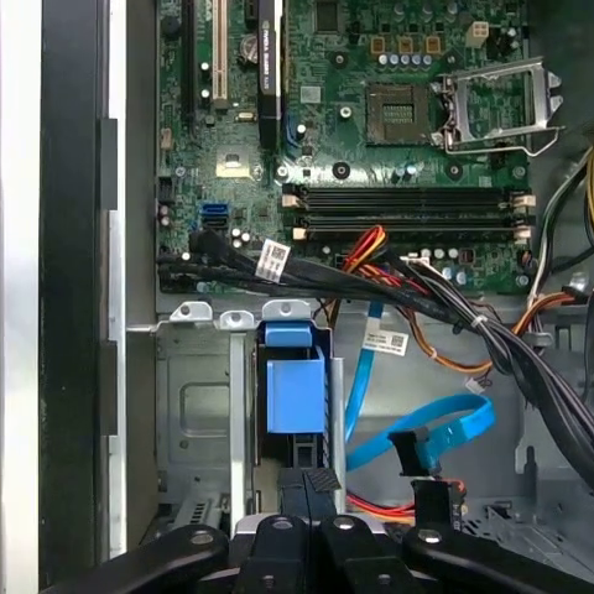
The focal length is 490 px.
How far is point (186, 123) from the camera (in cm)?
32.0
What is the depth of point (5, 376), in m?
0.332
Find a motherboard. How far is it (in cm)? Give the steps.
Position in the image: (307, 110)
Opposite edges: (159, 147), (519, 147)
Size in pixels = 519 - 159 = 360 px
Physical size ≈ 22.8 cm
Depth = focal length * physical size / size in pixels = 490 * 22.8 / 360 = 31.0 cm
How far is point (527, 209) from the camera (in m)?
0.309
